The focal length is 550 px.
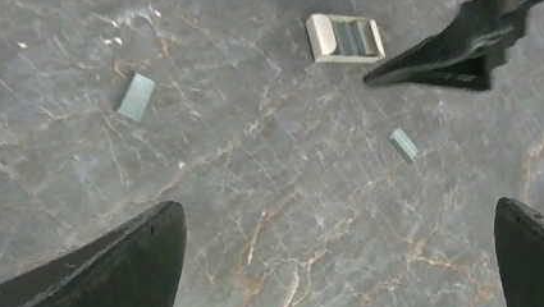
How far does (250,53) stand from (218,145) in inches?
2.70

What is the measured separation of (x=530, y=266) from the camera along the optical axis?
4.41 inches

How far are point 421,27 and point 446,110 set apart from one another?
77mm

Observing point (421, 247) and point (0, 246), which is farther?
point (421, 247)

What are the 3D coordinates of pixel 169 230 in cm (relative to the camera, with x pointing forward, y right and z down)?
(13.9, -2.4, 1.9)

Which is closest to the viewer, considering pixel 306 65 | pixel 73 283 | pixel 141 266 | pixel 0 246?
pixel 73 283

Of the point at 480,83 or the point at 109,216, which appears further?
the point at 480,83

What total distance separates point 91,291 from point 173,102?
225 millimetres

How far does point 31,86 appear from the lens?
27.9cm

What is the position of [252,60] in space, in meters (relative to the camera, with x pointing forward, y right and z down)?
(0.355, -0.011, -0.059)

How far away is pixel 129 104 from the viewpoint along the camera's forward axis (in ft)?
0.990

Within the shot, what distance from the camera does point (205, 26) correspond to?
0.343 meters

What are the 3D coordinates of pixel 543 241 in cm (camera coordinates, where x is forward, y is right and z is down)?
(10.6, 5.5, 1.8)

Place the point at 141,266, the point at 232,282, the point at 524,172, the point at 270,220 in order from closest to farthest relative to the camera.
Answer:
the point at 141,266
the point at 232,282
the point at 270,220
the point at 524,172

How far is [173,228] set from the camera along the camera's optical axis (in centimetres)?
14.2

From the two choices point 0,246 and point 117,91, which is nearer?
point 0,246

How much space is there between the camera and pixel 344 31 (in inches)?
15.52

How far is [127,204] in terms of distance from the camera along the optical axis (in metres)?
0.288

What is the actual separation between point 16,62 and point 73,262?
8.00 inches

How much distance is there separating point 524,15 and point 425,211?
6.96 inches

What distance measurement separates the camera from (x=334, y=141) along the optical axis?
1.231 ft

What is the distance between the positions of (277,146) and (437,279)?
15.7 centimetres

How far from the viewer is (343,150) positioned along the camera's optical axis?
37.6 centimetres
